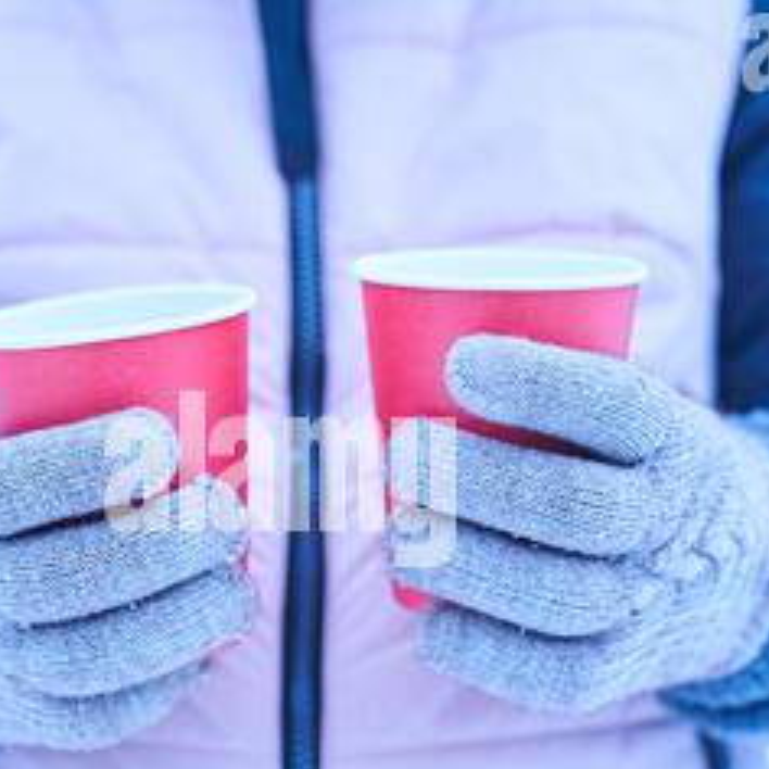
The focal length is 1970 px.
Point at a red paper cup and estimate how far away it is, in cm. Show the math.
Position in the image: (483, 304)
Endpoints: (373, 363), (643, 265)
Apparent size = √((643 − 373)² + (363 − 265)²) = 287 px
Real size ≈ 7.4 cm
Distance from the camera = focal length × real size ÷ apparent size = 1970 × 7.4 ÷ 287 = 50.8 cm
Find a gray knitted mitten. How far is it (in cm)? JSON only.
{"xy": [40, 588], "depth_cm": 50.8}
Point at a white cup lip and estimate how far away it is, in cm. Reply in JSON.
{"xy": [102, 317], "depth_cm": 53.8}
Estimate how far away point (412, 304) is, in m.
0.501
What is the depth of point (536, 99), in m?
0.620
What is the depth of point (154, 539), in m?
0.506
